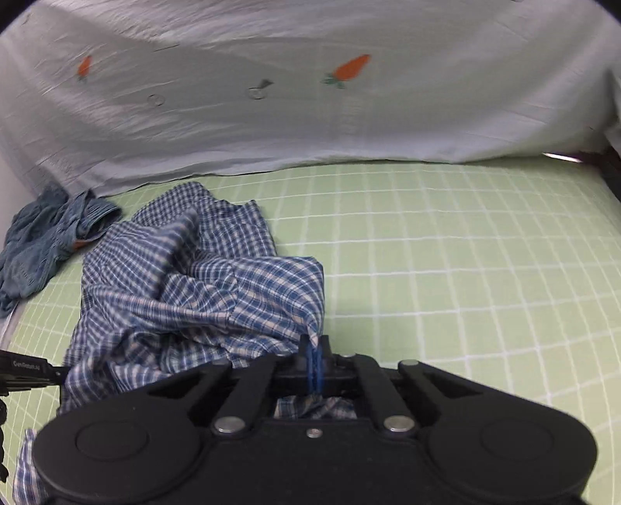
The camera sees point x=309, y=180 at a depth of 400 mm.
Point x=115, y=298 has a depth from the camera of 180 mm.
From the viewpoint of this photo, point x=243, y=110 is 410 mm away.
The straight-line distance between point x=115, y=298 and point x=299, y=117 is 377 mm.
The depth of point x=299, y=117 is 418 mm.
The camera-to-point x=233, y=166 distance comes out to 460 mm.
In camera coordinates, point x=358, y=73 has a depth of 337 mm.
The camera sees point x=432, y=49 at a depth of 284 mm.
